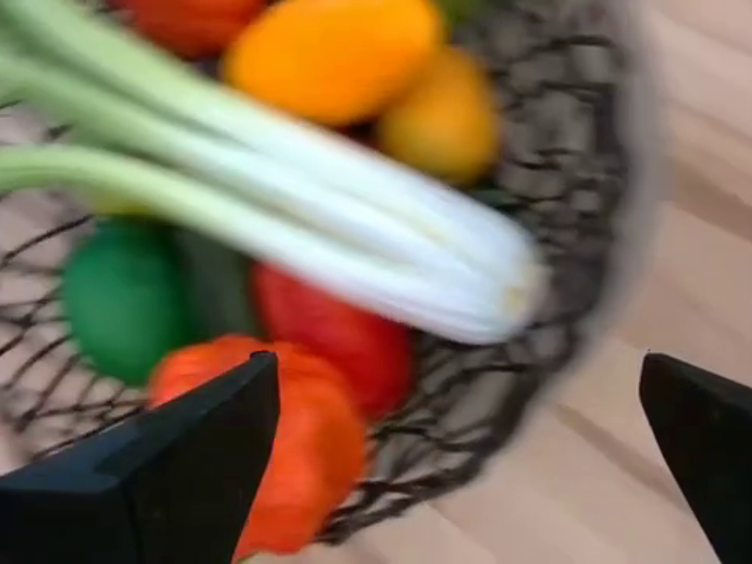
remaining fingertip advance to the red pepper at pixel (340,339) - 0.097 m
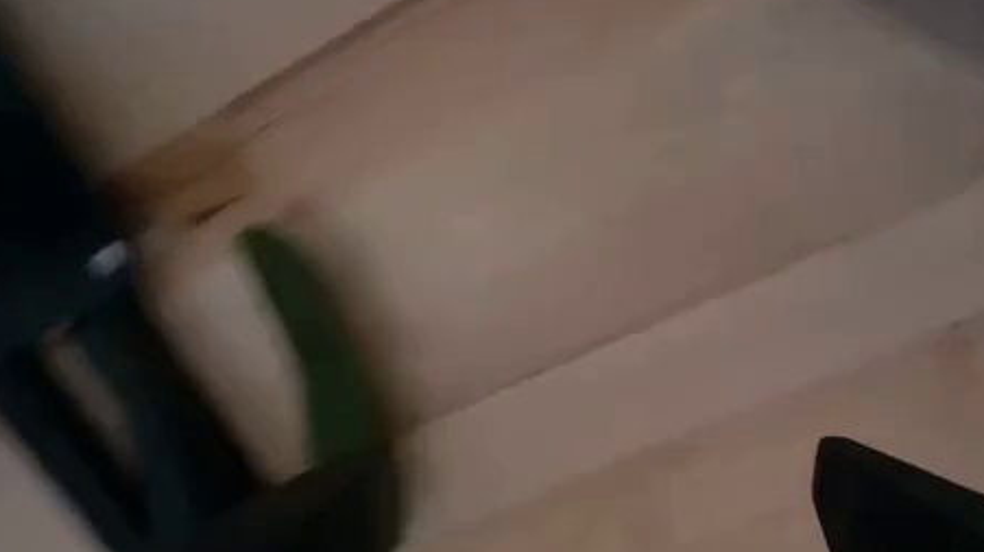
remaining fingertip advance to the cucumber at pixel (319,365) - 0.156 m
